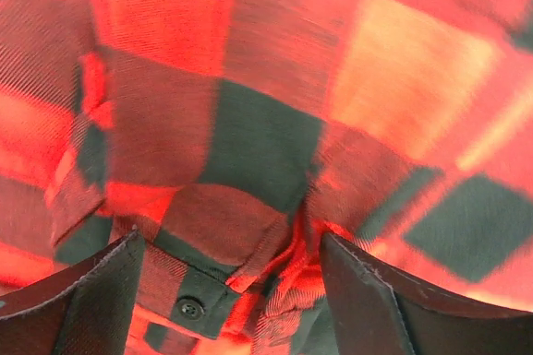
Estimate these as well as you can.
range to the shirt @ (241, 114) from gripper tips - 0.052 m
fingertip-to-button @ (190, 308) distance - 0.039 m
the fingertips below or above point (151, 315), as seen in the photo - above
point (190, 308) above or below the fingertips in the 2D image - below
